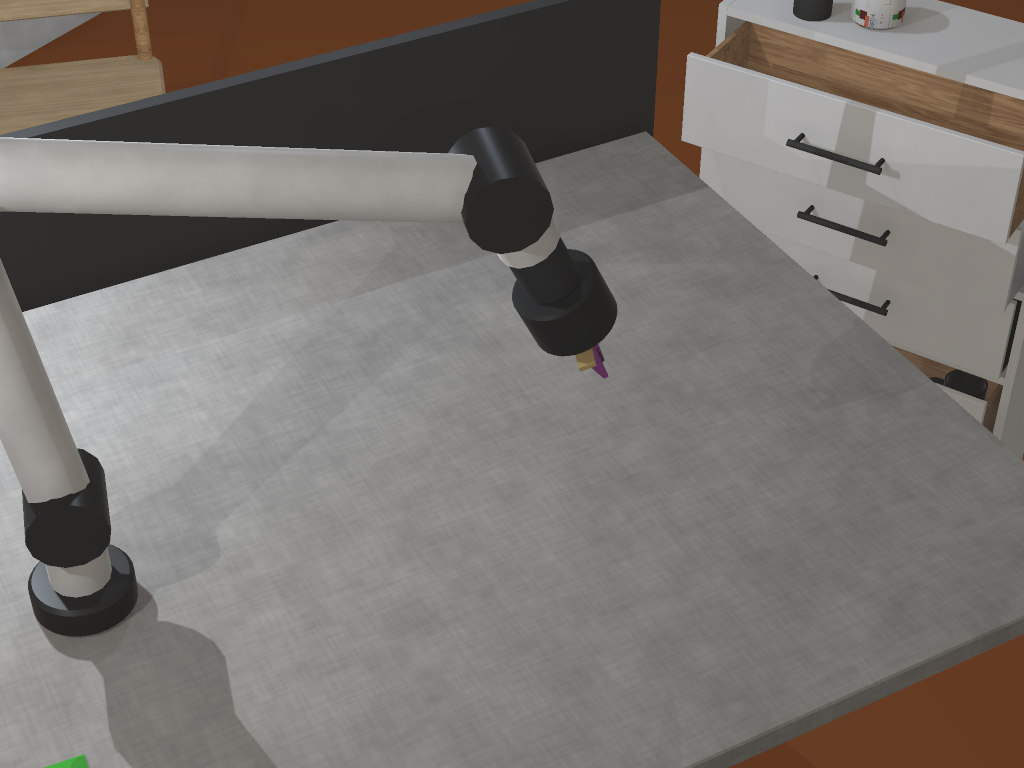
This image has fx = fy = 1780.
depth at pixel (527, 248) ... 1.52 m
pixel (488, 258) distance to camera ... 2.15 m
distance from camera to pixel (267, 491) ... 1.83 m
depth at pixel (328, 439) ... 1.89 m
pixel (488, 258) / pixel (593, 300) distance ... 0.58 m
